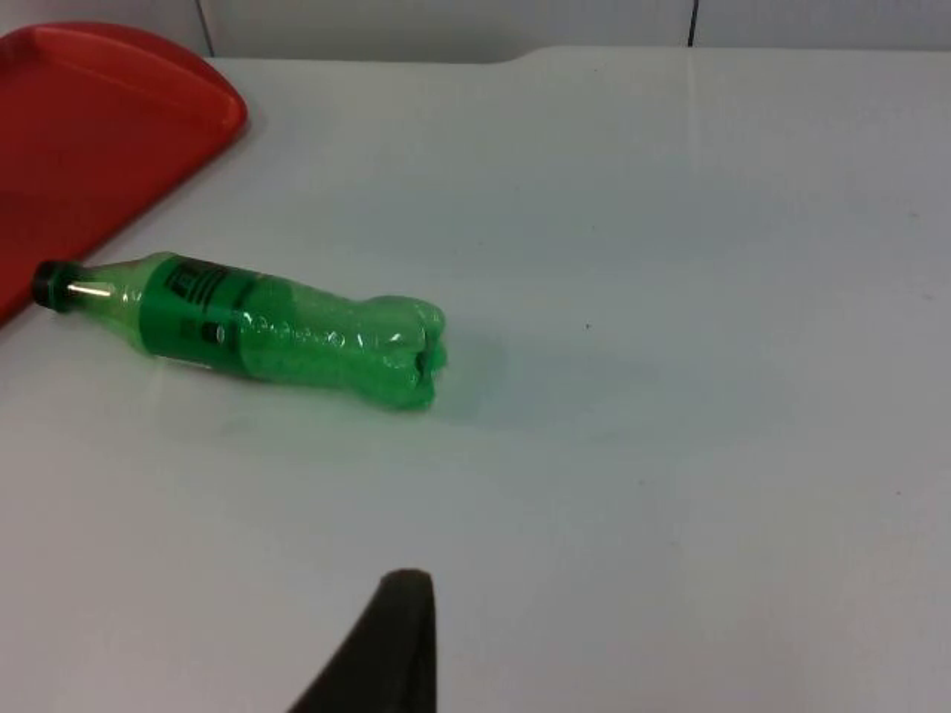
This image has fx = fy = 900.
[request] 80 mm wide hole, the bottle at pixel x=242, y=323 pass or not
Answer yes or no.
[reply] Yes
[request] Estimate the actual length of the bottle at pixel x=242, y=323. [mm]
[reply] Approx. 238 mm
